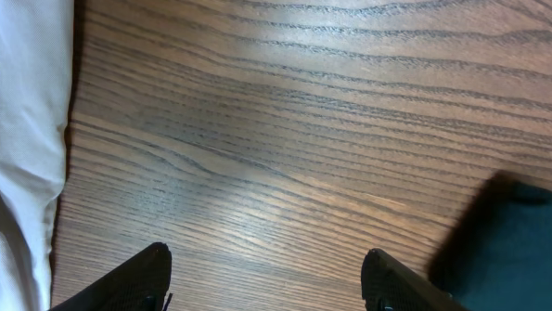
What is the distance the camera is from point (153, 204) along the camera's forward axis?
0.18m

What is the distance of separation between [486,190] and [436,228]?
4.0 cm

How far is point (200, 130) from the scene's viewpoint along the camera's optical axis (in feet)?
0.53

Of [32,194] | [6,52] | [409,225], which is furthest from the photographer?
[409,225]

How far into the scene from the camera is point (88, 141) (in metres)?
0.16

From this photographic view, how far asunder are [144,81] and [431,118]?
0.518 ft

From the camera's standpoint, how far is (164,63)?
14.6 centimetres

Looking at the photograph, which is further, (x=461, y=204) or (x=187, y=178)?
(x=461, y=204)

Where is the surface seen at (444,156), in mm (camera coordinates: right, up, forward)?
(103, -1, 185)

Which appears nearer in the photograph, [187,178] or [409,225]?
[187,178]

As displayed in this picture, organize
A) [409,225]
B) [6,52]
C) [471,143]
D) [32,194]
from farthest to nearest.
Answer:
[409,225] > [471,143] > [32,194] > [6,52]

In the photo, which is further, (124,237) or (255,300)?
(255,300)

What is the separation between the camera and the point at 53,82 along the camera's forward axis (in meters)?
0.13

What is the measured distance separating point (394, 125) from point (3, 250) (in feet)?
0.73

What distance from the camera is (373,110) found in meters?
0.17

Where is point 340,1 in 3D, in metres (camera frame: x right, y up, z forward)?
(0.031, 0.073, 0.142)

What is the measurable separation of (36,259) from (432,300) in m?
0.21

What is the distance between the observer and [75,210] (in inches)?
6.92

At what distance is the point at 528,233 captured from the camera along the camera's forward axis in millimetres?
189

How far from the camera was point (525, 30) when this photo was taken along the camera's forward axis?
0.515ft

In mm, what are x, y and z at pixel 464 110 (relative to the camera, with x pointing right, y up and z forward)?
(108, 26, 173)

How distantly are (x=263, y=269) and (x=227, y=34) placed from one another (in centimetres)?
15.4

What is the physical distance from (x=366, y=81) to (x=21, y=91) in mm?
164
